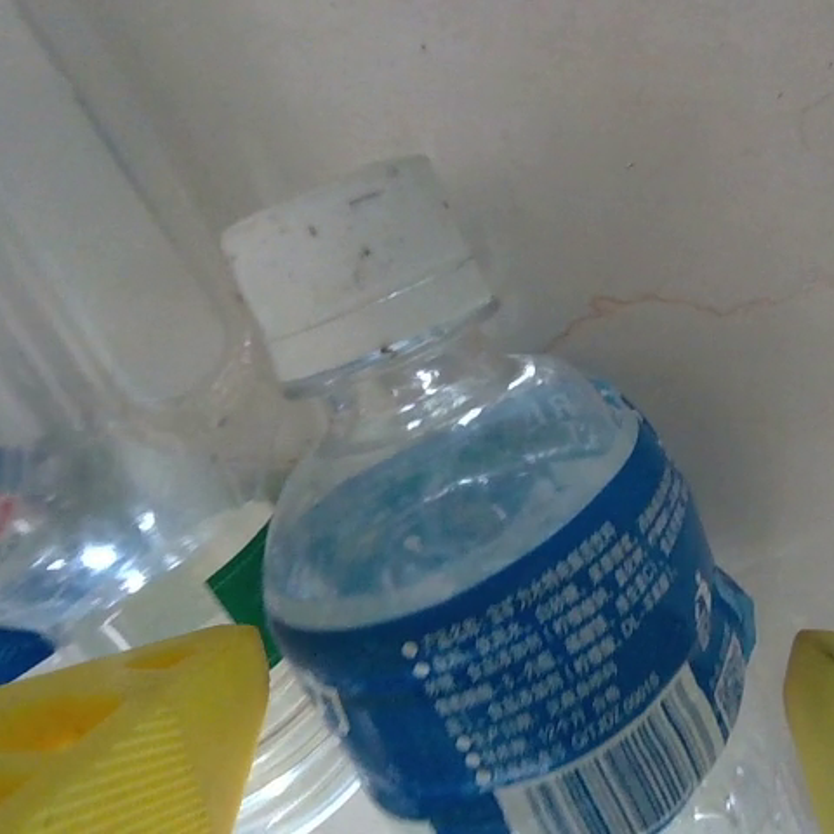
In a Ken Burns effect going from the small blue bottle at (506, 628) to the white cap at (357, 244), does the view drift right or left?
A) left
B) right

A)

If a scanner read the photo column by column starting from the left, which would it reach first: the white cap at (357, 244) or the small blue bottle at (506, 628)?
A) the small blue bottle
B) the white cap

B)

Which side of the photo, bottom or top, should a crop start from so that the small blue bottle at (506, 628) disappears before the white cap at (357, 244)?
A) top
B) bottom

B)

